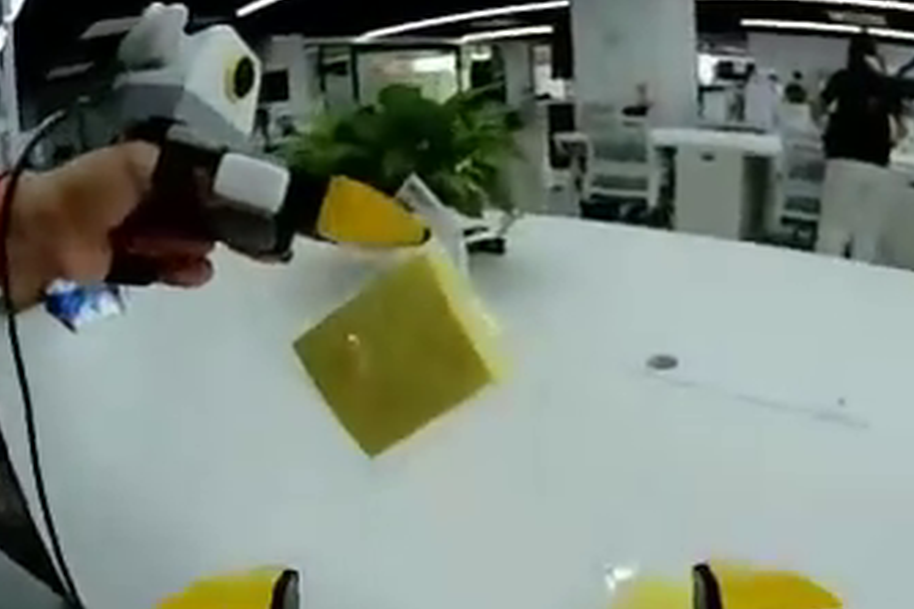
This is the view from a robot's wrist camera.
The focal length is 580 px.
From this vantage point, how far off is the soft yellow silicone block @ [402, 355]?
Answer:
26.4 centimetres
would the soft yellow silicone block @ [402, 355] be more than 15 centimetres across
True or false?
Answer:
false
